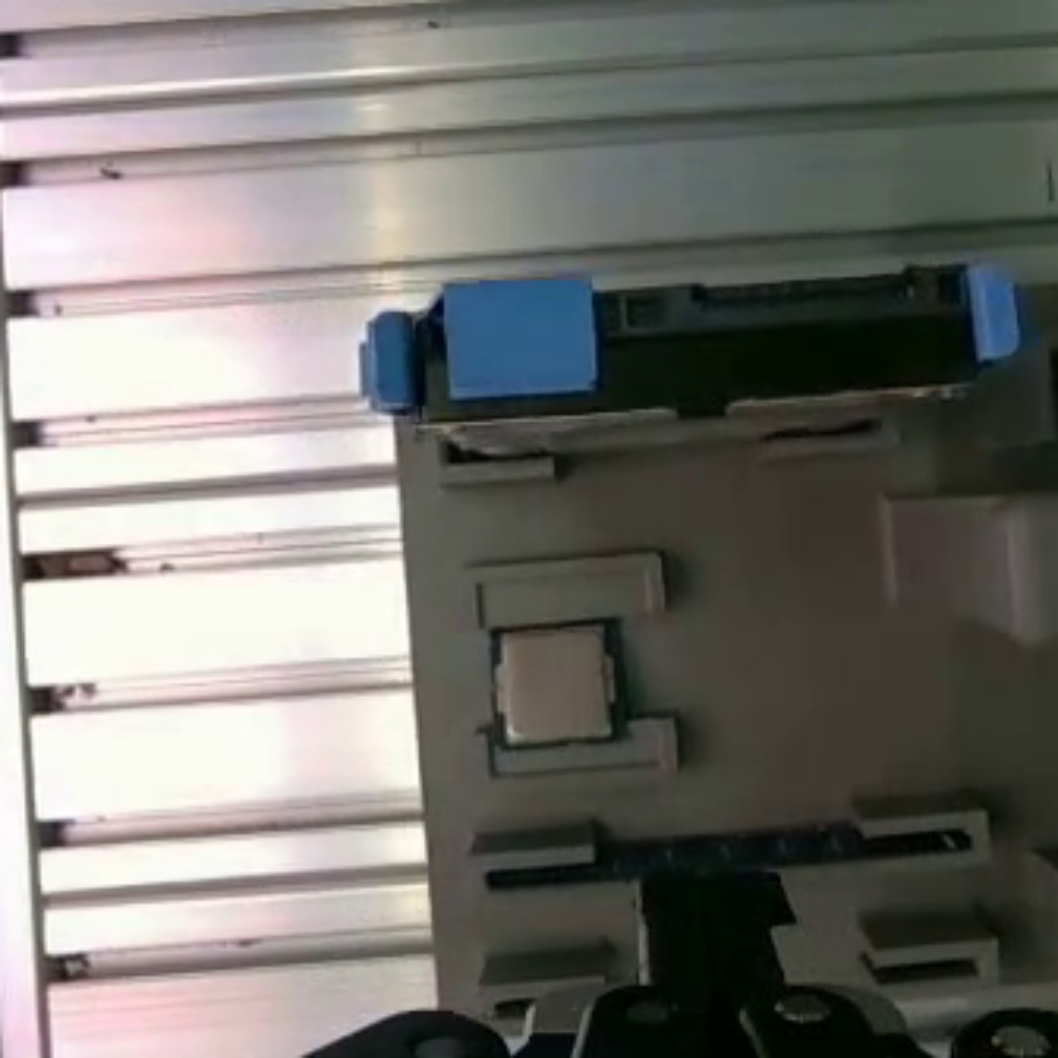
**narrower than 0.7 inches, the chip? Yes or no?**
No

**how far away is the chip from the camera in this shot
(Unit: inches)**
14

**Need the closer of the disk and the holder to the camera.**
disk

